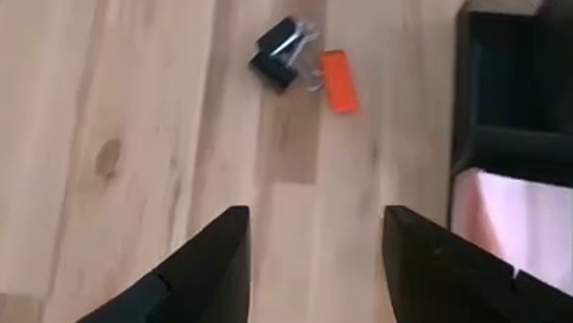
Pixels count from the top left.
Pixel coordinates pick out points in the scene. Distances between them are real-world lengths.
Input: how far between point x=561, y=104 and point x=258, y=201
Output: 20.5 cm.
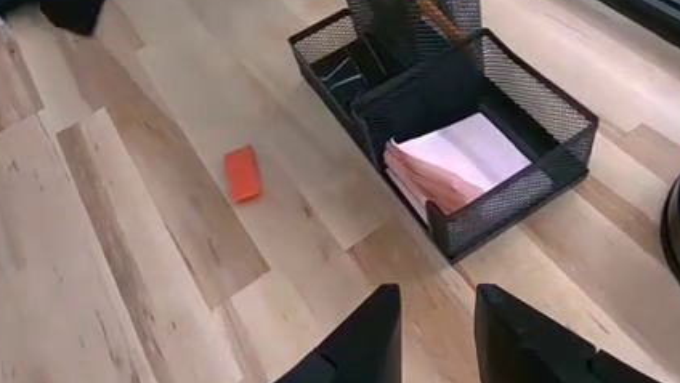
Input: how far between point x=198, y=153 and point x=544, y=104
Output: 25.0 cm.
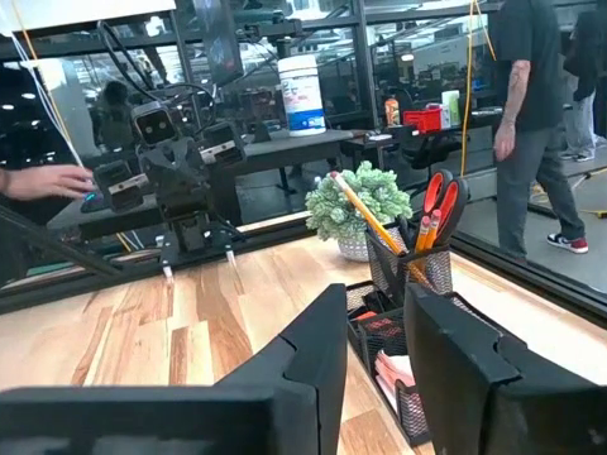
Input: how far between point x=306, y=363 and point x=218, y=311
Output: 52.2 cm.
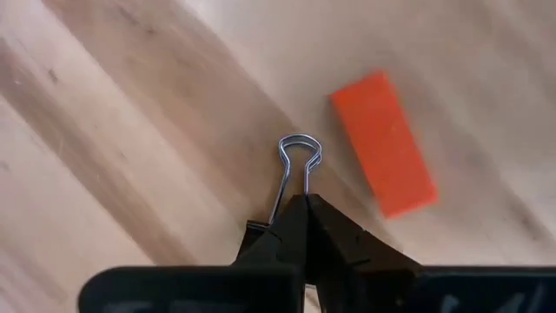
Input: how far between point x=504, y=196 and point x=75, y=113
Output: 15.7 cm.
